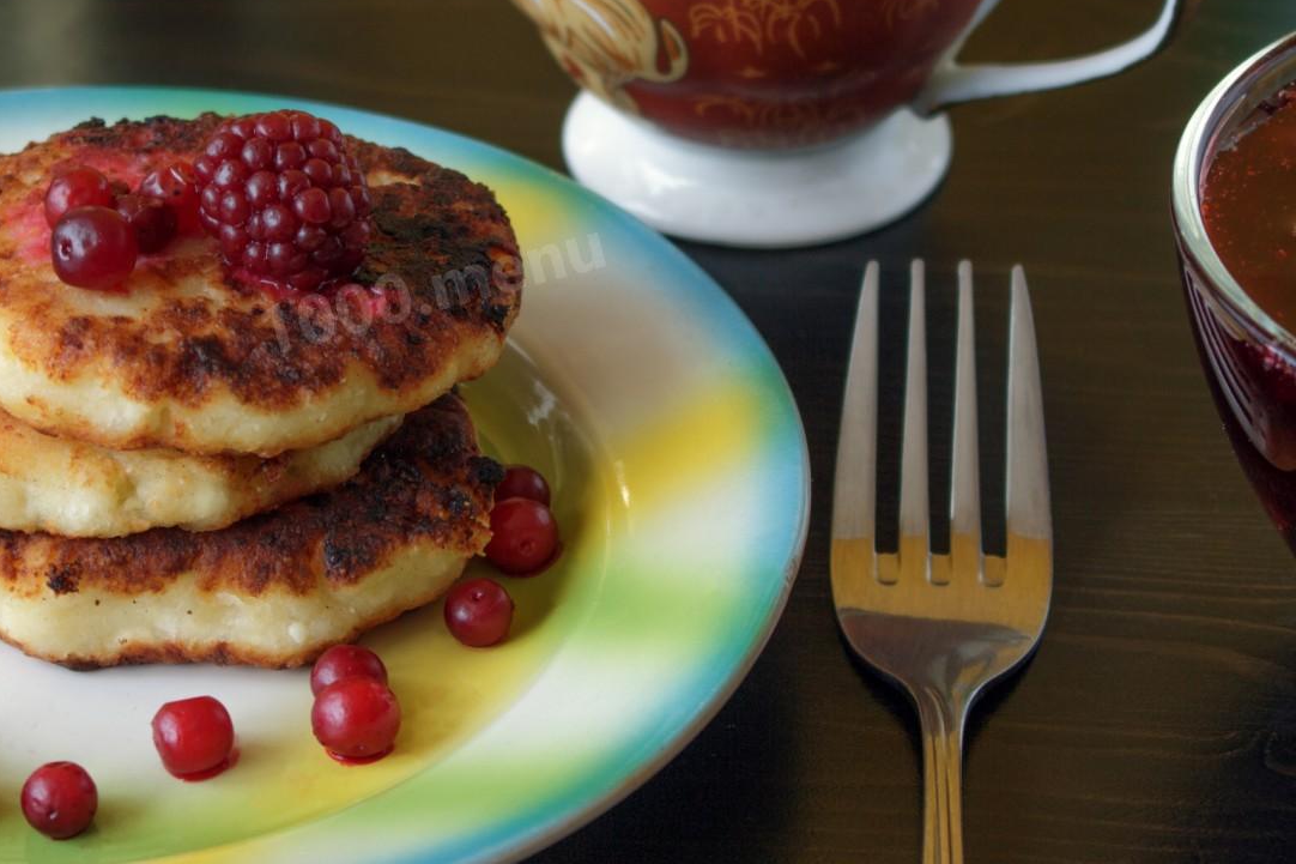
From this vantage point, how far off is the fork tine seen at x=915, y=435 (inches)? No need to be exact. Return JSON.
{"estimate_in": 14}
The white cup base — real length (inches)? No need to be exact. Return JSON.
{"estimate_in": 2}
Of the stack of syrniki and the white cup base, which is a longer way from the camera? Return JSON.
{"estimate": "white cup base"}
